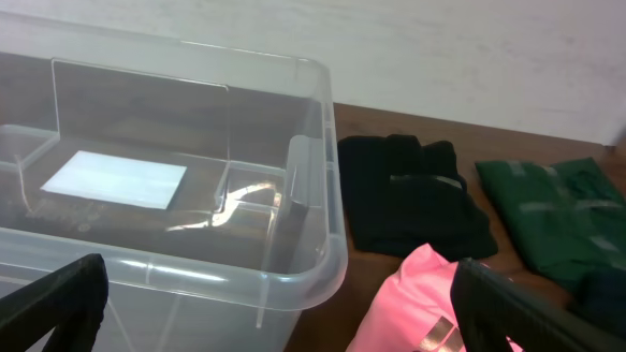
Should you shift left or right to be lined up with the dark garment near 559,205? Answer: Right
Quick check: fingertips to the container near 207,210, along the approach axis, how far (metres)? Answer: Roughly 0.213 metres
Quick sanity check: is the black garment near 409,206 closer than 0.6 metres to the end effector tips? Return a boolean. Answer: True
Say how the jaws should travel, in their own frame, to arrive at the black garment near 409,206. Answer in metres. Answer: 0.122 metres right, 0.109 metres down, 0.211 metres forward
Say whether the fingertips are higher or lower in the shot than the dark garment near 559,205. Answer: Lower
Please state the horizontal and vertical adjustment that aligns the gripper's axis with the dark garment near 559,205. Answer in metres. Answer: 0.296 metres right, 0.127 metres down
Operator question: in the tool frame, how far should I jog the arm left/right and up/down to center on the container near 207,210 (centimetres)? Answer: 7.1 centimetres left, 11.6 centimetres down
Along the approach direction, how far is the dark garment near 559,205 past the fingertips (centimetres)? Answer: Roughly 24.3 centimetres
